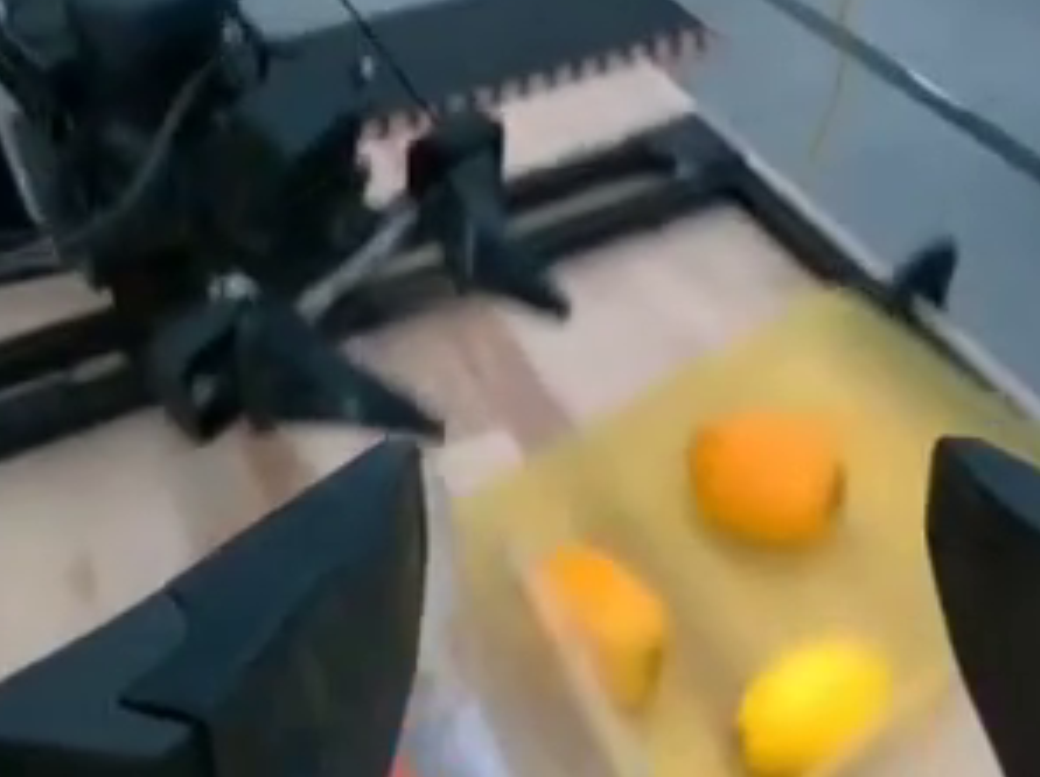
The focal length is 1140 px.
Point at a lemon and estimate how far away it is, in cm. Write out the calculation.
Position in the image: (817, 698)
Endpoints: (745, 750), (882, 658)
Size in the image = √((882 − 745)² + (750 − 658)²) = 165 px
True size ≈ 6.9 cm
Distance from the camera = focal length × true size ÷ size in the image = 1140 × 6.9 ÷ 165 = 47.7 cm
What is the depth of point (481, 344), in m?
0.672
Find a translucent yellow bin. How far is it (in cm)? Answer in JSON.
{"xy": [831, 362], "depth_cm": 64.6}
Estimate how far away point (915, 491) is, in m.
0.592
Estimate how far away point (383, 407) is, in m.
0.425
